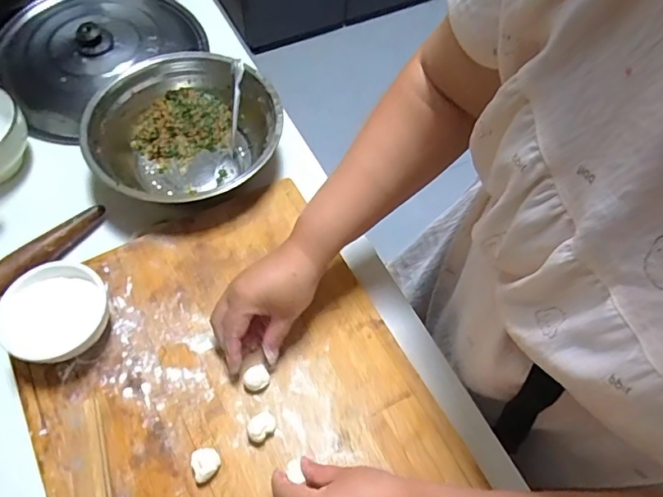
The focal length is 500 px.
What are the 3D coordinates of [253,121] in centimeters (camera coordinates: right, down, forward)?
(-10.3, -16.7, 65.5)

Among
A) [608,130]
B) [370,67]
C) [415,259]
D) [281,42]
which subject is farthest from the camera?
[370,67]

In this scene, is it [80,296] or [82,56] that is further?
[82,56]

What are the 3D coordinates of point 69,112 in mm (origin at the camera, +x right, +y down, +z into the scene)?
(-352, -182, 669)

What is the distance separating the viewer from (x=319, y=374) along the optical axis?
50.5cm

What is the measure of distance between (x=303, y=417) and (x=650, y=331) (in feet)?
1.056

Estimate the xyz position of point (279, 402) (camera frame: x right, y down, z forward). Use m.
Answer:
(-0.051, 0.150, 0.487)

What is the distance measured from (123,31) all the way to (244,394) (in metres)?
0.554

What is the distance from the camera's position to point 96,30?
26.88 inches

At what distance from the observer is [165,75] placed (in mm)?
642

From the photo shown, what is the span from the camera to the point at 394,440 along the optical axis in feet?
1.556

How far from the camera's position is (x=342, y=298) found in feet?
1.792

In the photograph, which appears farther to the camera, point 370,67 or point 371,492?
point 370,67

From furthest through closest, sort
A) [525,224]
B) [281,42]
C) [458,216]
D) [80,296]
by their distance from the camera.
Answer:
[281,42]
[458,216]
[80,296]
[525,224]

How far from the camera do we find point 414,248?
2.655ft

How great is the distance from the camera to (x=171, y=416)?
1.565 feet

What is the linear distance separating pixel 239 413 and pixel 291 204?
24.8 centimetres

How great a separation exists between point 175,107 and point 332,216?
1.087 feet

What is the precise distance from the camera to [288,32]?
185.7 centimetres

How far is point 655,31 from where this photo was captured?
0.213 metres

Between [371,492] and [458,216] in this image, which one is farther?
[458,216]

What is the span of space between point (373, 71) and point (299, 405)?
184.2 cm

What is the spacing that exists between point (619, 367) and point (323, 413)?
0.297 metres
